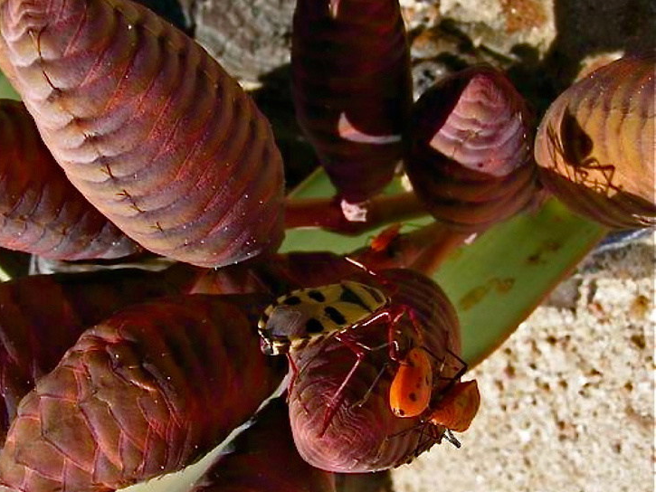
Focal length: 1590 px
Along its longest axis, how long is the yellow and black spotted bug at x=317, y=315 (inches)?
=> 0.7 in
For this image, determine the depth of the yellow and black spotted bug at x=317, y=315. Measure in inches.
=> 8.0 in
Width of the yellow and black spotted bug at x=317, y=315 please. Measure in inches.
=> 0.3 in
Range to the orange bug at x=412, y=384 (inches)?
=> 7.8 in
